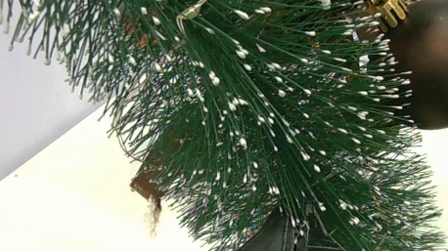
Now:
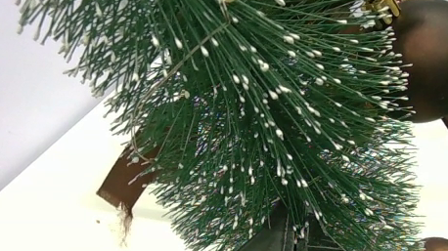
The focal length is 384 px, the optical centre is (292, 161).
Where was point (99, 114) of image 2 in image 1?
hidden
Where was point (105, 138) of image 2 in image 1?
hidden
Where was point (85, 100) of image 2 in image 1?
hidden
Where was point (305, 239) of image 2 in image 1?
on the gripper
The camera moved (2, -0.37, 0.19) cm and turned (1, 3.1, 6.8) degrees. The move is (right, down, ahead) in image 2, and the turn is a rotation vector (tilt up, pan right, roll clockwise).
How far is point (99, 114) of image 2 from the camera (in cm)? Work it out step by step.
In image 1: hidden, so can't triangulate
Depth ~ 75.5 cm
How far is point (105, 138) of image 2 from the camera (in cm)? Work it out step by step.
In image 1: hidden, so can't triangulate
Depth ~ 68.1 cm
